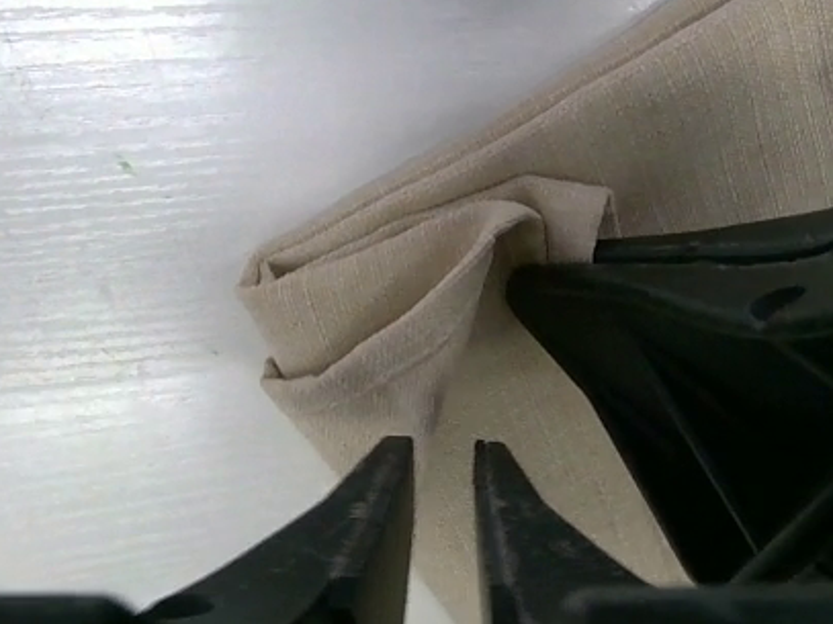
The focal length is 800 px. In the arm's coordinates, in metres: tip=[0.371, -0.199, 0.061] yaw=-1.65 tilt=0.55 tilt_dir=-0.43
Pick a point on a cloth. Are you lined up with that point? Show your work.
Cloth: at (784, 86)
Spot straight below the gripper: (424, 402)
Error right in the image ≈ 0.084 m
Error up in the image ≈ 0.062 m
Image right, in the arm's axes = (cos(yaw), sin(yaw)) = (cos(-1.65), sin(-1.65)) = (-0.079, -0.997)
Image up, in the arm's axes = (-sin(yaw), cos(yaw)) = (0.997, -0.079)
Move = error right * image right + error up * image up = 0.084 * (-0.079, -0.997) + 0.062 * (0.997, -0.079) = (0.055, -0.089) m
Goal = tip + move = (0.371, -0.199) + (0.055, -0.089) = (0.426, -0.288) m
Length of the move = sqrt(0.055^2 + (-0.089)^2) = 0.105 m
Lined up (within 0.02 m)? 0.105 >= 0.02, so no
